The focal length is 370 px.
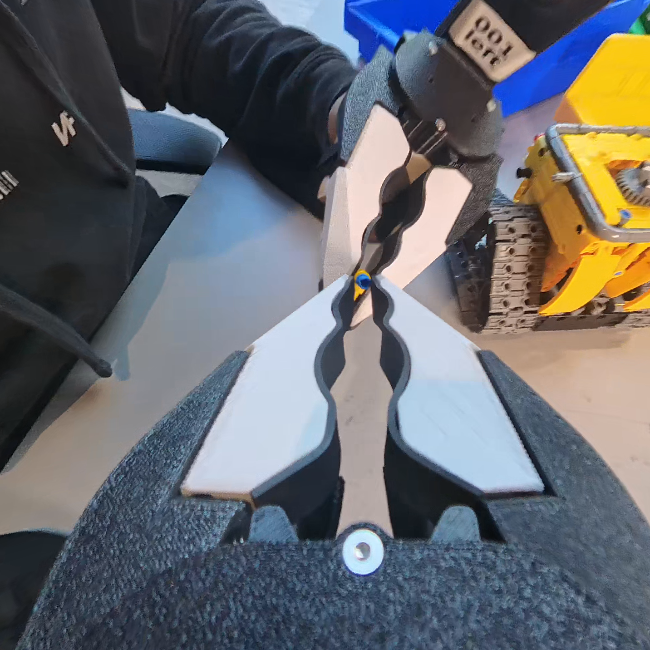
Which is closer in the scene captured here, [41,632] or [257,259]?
[41,632]

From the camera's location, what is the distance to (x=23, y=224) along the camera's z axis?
0.21 m

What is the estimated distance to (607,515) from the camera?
56 mm

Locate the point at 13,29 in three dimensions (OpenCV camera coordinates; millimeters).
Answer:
(-146, -141, 190)

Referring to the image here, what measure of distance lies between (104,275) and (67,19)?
0.14 m

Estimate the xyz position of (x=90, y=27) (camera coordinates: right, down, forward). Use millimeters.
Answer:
(-138, -179, 233)

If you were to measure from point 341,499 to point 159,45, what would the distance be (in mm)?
367

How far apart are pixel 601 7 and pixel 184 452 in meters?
0.20

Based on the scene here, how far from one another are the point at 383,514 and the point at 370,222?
6.62 inches

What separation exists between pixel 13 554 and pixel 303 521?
0.14m

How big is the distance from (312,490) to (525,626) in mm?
40

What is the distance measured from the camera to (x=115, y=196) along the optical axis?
10.06 inches

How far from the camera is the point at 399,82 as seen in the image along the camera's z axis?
0.17 m

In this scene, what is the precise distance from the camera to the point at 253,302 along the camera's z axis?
11.17 inches

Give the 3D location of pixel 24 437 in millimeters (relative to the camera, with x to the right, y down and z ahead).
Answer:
(-172, 65, 239)

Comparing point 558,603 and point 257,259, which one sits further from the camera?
point 257,259

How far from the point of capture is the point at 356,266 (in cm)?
15.4

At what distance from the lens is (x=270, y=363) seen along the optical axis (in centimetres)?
9.3

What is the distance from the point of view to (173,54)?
0.32 meters

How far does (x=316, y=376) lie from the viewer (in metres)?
0.09
